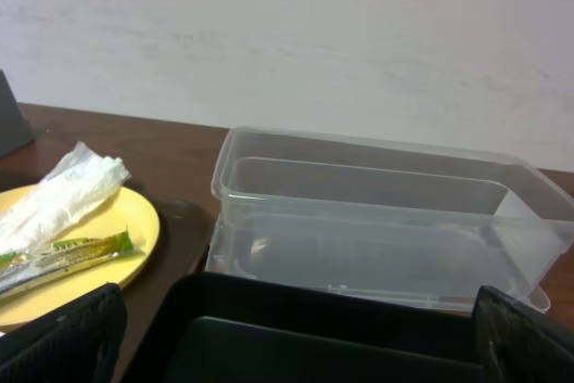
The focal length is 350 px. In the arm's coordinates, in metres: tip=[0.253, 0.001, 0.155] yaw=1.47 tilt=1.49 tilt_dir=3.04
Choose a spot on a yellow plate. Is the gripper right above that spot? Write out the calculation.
Yellow plate: pixel (127, 211)
Spot straight below the gripper: below the image
Error right in the image ≈ -0.164 m
Error up in the image ≈ 0.237 m
Image right, in the arm's axes = (cos(yaw), sin(yaw)) = (cos(1.47), sin(1.47)) = (0.101, 0.995)
Image up, in the arm's axes = (-sin(yaw), cos(yaw)) = (-0.995, 0.101)
Move = error right × image right + error up × image up = -0.164 × (0.101, 0.995) + 0.237 × (-0.995, 0.101) = (-0.252, -0.139) m
Target = tip + move = (0.253, 0.001) + (-0.252, -0.139) = (0.001, -0.138) m
Distance to move = √((-0.252)² + (-0.139)²) = 0.288 m
Lined up (within 0.02 m)? 0.288 ≥ 0.02, so no
